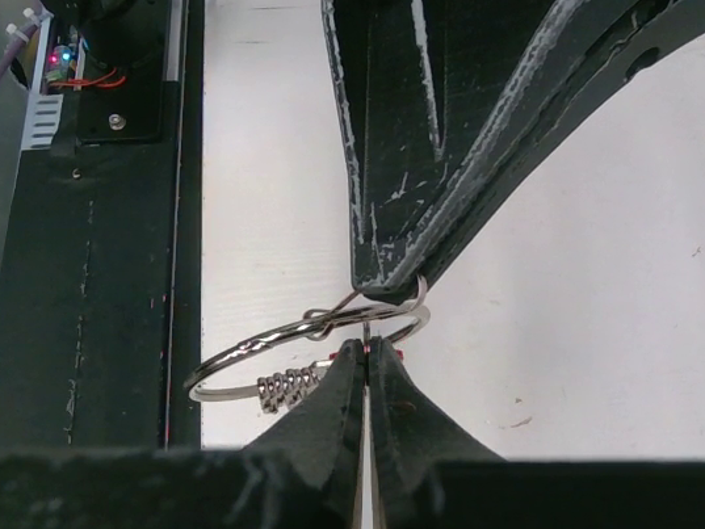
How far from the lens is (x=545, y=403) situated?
0.41 m

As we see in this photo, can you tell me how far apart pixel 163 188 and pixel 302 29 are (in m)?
0.20

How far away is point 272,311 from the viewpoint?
436 millimetres

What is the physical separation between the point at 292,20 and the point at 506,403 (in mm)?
397

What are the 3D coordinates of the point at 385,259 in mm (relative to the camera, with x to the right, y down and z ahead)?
(8, -1, 134)

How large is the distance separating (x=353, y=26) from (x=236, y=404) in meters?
0.33

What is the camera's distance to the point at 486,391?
416 millimetres

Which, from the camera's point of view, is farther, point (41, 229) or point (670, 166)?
point (670, 166)

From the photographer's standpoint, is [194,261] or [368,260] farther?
[194,261]

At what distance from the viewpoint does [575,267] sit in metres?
0.46

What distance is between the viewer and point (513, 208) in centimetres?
47.4

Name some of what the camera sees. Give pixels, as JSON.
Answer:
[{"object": "keyring", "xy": [235, 356]}]

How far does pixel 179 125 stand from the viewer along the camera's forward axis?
0.50 meters

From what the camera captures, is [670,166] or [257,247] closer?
[257,247]

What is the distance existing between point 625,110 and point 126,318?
46.7cm

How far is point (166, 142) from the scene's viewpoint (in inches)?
19.28

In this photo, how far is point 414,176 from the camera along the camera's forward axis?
0.13 meters

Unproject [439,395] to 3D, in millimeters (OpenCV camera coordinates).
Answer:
(64, 97, 414)
